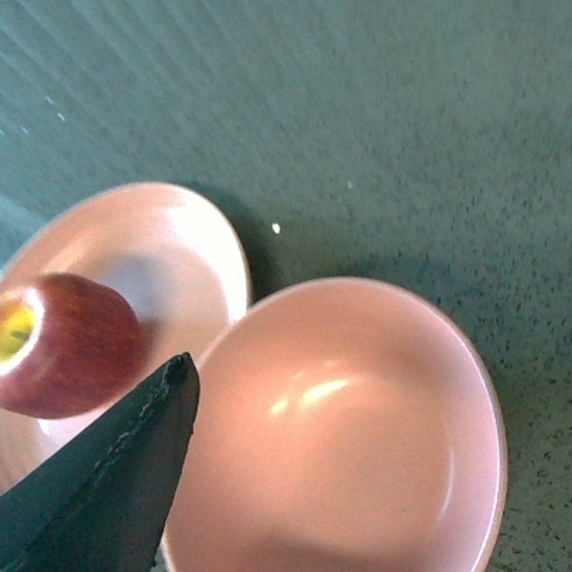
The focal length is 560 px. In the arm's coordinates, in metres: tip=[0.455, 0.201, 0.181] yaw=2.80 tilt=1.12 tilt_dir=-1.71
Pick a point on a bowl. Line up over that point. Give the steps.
Bowl: at (482, 389)
Where the gripper would land: (500, 465)
Error right in the image ≈ -0.003 m
Error up in the image ≈ 0.024 m
Image right, in the arm's axes = (cos(yaw), sin(yaw)) = (cos(2.80), sin(2.80)) = (-0.942, 0.335)
Image up, in the arm's axes = (-sin(yaw), cos(yaw)) = (-0.335, -0.942)
Move = error right × image right + error up × image up = -0.003 × (-0.942, 0.335) + 0.024 × (-0.335, -0.942) = (-0.005, -0.024) m
New position = tip + move = (0.455, 0.201) + (-0.005, -0.024) = (0.450, 0.177) m
Distance to move = √((-0.005)² + (-0.024)²) = 0.025 m
Lined up before the move (within 0.02 m)? 0.025 ≥ 0.02, so no
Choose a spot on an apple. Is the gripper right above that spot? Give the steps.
Apple: at (58, 346)
Where the gripper would land: (500, 465)
Error right in the image ≈ -0.198 m
Error up in the image ≈ 0.061 m
Image right, in the arm's axes = (cos(yaw), sin(yaw)) = (cos(2.80), sin(2.80)) = (-0.942, 0.335)
Image up, in the arm's axes = (-sin(yaw), cos(yaw)) = (-0.335, -0.942)
Move = error right × image right + error up × image up = -0.198 × (-0.942, 0.335) + 0.061 × (-0.335, -0.942) = (0.166, -0.124) m
New position = tip + move = (0.455, 0.201) + (0.166, -0.124) = (0.621, 0.077) m
Distance to move = √(0.166² + (-0.124)²) = 0.207 m
Lined up (within 0.02 m)? 0.207 ≥ 0.02, so no
